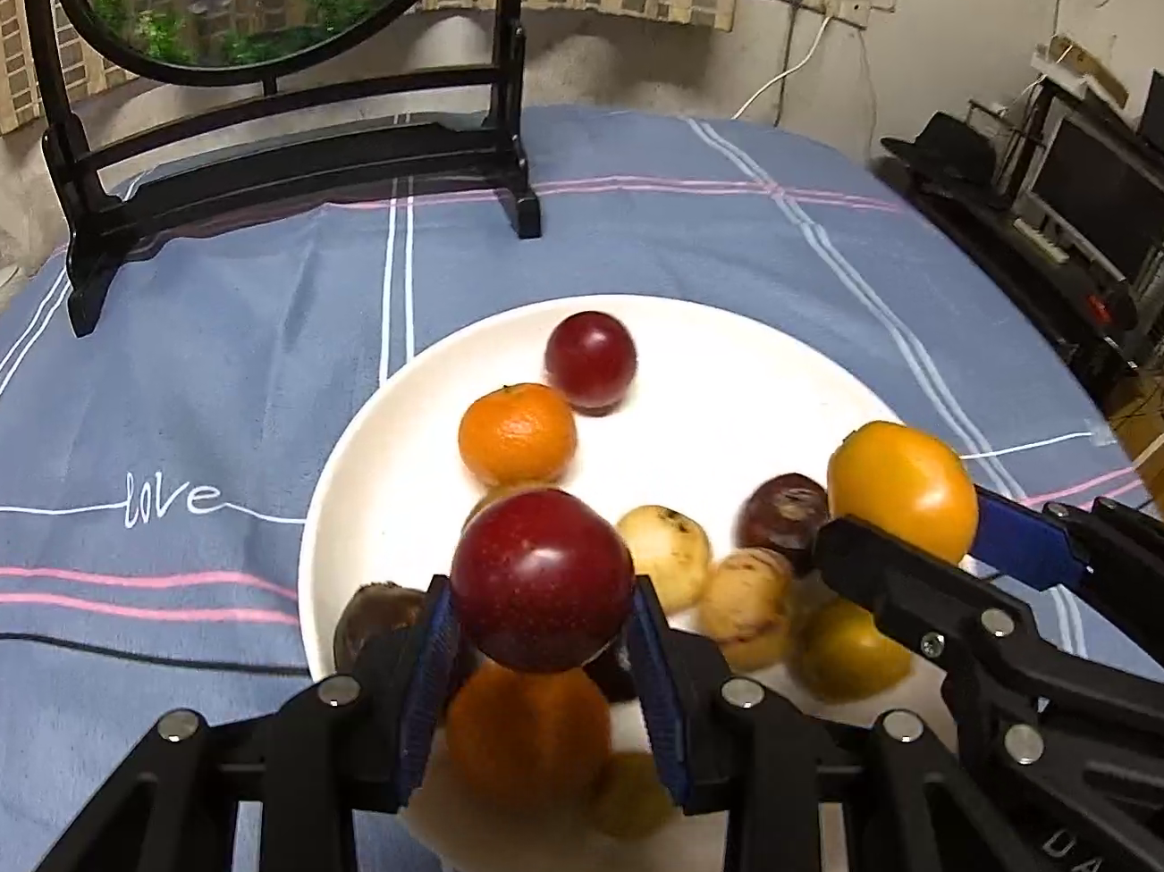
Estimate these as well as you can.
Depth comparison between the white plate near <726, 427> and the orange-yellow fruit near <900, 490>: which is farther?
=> the white plate
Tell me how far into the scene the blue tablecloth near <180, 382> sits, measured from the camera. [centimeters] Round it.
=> Approximately 25 centimeters.
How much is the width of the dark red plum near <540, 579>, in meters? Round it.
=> Probably around 0.04 meters.
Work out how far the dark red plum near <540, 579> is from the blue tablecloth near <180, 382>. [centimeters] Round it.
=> My estimate is 25 centimeters.
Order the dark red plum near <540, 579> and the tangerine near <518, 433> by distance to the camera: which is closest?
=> The dark red plum is in front.
